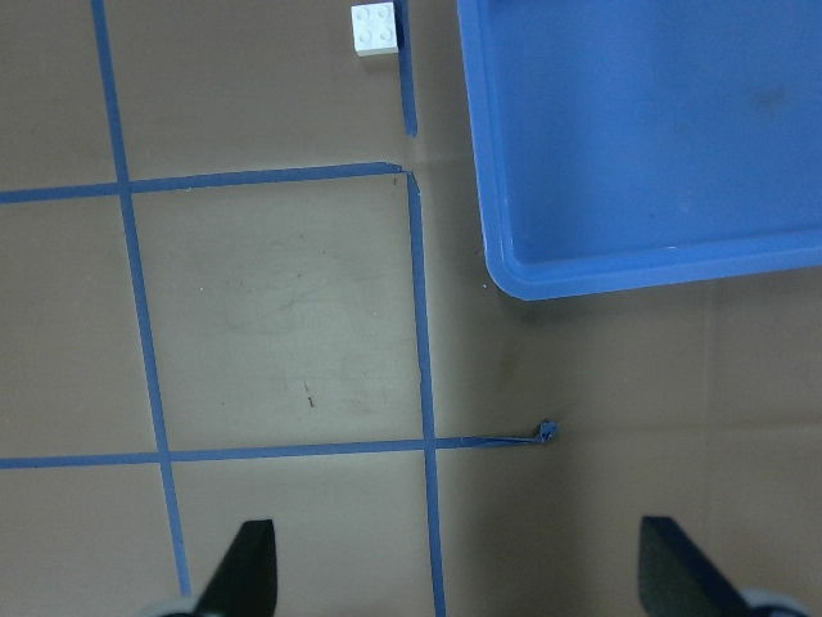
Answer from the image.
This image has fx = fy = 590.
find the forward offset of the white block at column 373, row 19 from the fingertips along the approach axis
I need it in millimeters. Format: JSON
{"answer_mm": 311}
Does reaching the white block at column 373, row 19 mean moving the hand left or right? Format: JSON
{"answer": "left"}
